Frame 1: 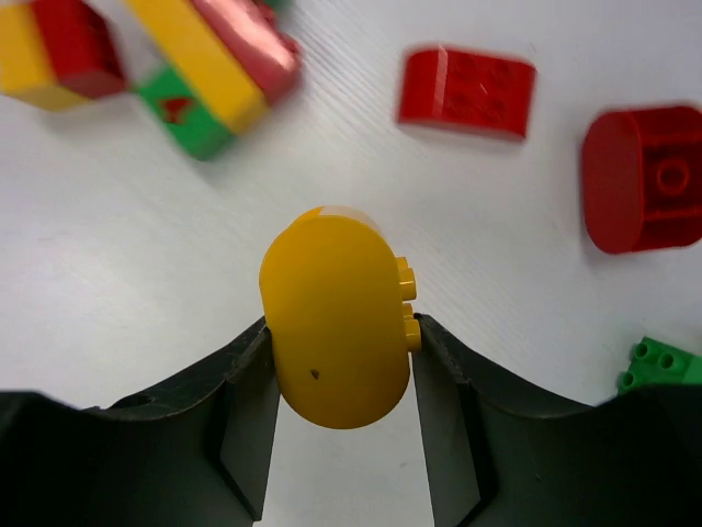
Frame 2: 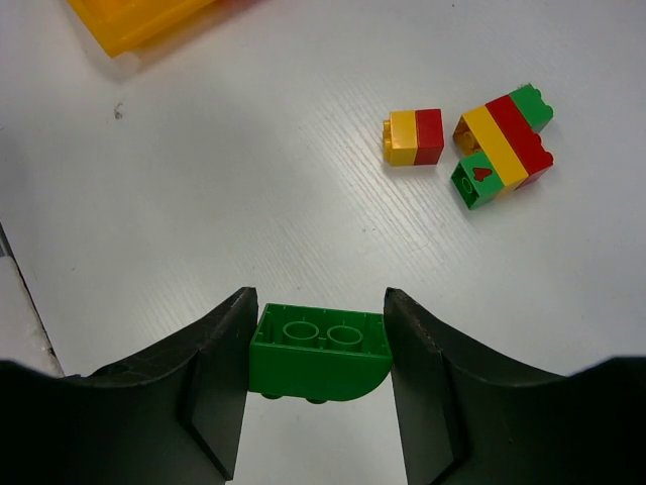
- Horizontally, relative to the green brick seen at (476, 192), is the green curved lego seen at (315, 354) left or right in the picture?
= left
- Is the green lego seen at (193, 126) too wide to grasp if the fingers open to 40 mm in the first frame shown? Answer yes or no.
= no
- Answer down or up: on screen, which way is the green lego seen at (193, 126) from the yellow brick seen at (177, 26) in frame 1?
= down
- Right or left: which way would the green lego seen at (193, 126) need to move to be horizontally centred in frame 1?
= right
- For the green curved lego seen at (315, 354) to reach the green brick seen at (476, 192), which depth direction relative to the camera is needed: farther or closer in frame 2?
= farther
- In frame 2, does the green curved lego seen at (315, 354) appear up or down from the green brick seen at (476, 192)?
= down
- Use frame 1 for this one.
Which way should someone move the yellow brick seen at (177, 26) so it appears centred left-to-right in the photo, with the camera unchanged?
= right
